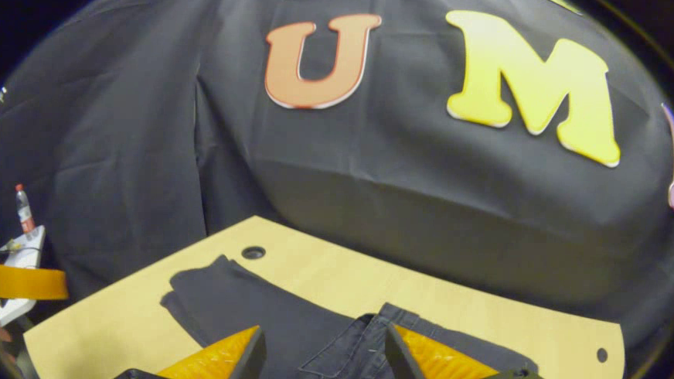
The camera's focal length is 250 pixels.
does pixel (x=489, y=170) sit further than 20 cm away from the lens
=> Yes.
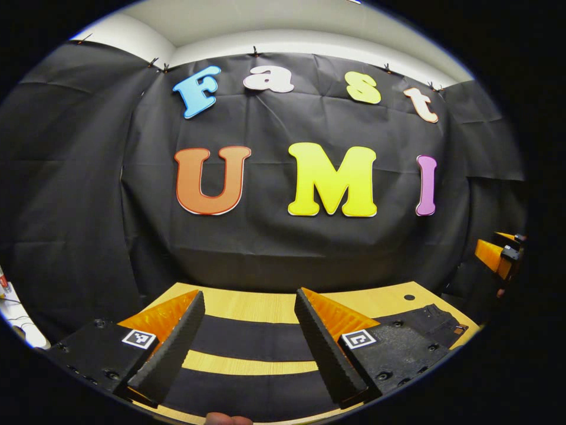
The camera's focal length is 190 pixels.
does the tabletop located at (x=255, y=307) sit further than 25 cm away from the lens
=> Yes.
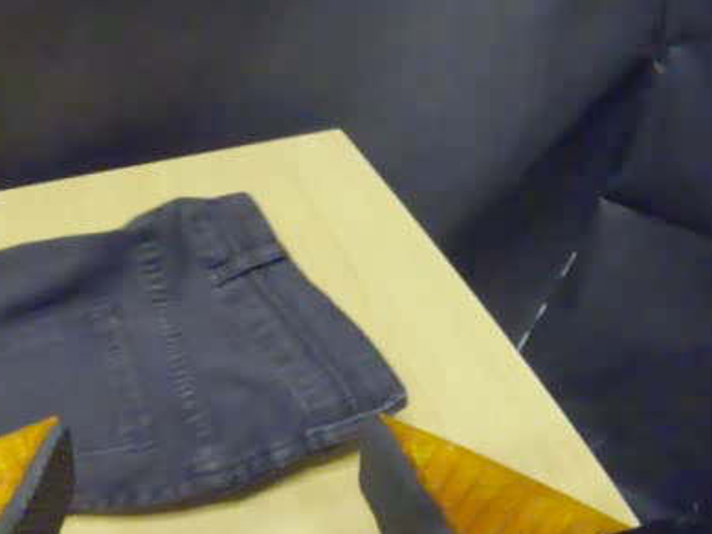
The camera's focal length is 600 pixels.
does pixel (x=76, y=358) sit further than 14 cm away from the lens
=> Yes.
